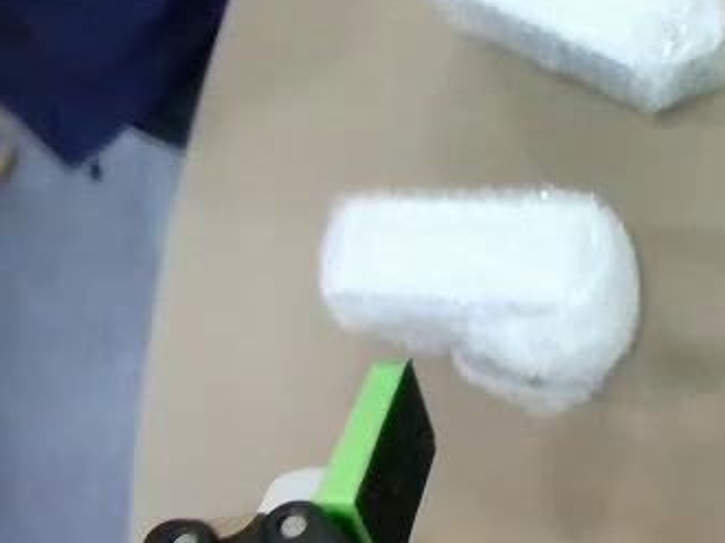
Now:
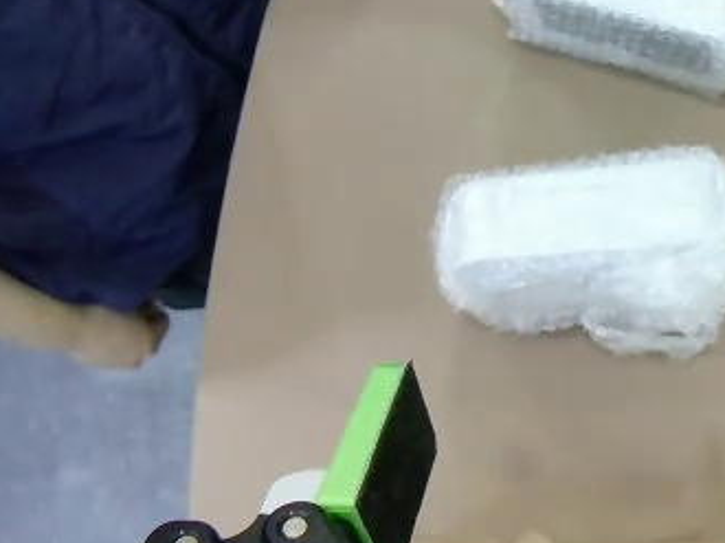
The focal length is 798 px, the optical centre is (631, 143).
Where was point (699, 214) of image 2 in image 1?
[563, 273]
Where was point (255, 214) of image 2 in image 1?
[208, 182]
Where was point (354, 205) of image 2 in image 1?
[291, 185]
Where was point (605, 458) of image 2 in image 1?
[484, 478]
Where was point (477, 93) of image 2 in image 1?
[416, 80]
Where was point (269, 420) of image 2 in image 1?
[201, 383]
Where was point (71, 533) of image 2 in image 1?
[122, 408]
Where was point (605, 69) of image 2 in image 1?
[545, 66]
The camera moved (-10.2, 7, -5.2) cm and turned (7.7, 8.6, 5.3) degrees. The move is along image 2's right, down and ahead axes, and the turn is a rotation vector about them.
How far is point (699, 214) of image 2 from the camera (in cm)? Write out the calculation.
In image 1: (563, 273)
Lens distortion: small
Corrected for the turn = (563, 273) rotated by (-7.7, -8.6, -5.3) degrees = (454, 403)
Shift in x = 454 - 699 = -245 px
Pixels from centre = 454 - 631 = -177 px
Depth = (focal length × move right - pixels from centre × move ahead) / shift = (798 × (-10.2) - (-177) × (-5.2)) / (-245) = (-8139.6 - 920.4) / (-245) = -9060 / (-245) = 37.0 cm
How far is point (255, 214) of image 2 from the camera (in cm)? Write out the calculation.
In image 1: (208, 182)
Lens distortion: too large to triangulate
Depth ≈ 47.7 cm
